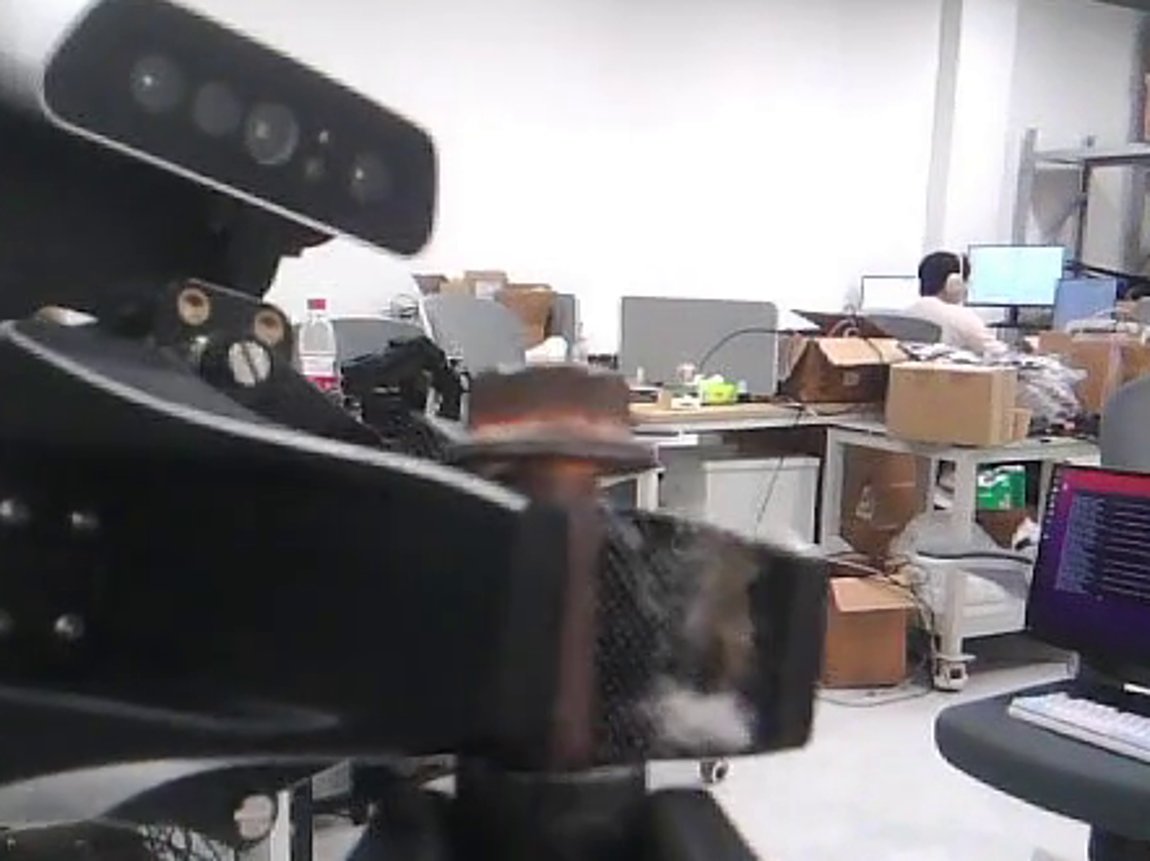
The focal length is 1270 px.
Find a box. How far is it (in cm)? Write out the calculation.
Pixel: (958, 407)
Edges: (888, 404), (1013, 404)
Size in pixels = 1013 − 888 = 125 px
Real size ≈ 33.4 cm
Distance from the camera = focal length × real size ÷ size in pixels = 1270 × 33.4 ÷ 125 = 339.3 cm
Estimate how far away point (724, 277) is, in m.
4.732
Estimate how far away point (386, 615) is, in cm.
11.3
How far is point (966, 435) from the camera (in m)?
3.373
